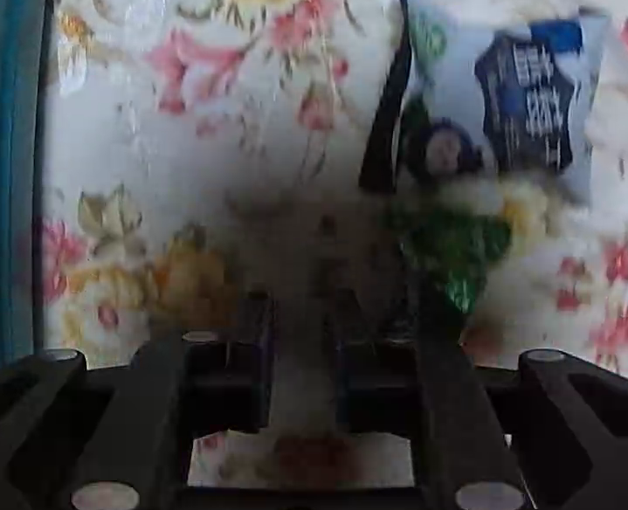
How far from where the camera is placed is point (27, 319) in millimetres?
164

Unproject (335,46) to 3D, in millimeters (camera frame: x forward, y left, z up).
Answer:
(160, -6, 53)

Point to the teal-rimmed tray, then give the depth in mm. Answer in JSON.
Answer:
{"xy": [15, 111], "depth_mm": 147}

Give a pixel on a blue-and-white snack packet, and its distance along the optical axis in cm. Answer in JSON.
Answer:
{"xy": [504, 102], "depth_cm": 14.0}

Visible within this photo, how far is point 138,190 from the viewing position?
0.167 m

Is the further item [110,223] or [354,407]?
[110,223]

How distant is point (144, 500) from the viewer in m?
0.065

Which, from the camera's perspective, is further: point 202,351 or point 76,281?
point 76,281

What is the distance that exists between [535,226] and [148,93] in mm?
108

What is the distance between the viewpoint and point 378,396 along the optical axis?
10.1 centimetres

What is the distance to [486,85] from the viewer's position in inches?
5.48

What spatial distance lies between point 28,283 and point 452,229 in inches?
4.42

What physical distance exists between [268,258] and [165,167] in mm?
36

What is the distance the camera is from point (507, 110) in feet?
0.459

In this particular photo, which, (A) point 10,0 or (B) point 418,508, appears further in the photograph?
(A) point 10,0

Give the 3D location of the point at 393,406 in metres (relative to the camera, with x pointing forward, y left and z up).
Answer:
(0.101, -0.012, -0.024)

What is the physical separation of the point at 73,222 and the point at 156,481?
0.381ft

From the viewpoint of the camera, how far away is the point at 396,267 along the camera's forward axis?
0.551 ft

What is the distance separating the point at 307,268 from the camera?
16.9cm
